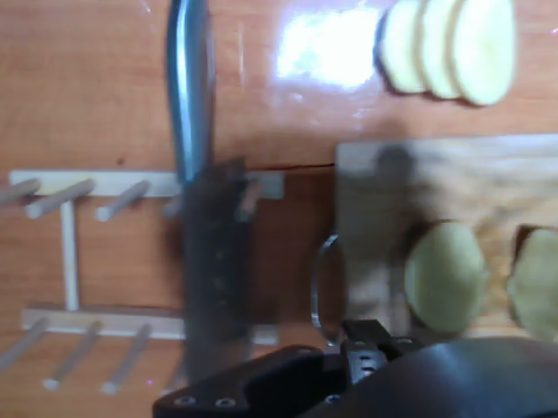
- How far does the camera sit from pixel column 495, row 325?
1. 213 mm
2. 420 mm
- 2
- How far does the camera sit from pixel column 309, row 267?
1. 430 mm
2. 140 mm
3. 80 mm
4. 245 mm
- 1
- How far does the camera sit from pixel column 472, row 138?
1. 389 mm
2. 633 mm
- 1
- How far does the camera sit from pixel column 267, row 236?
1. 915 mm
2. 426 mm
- 2
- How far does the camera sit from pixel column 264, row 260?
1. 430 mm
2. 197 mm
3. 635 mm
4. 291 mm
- 1
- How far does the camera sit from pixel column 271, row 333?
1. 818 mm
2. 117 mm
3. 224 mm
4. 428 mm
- 4
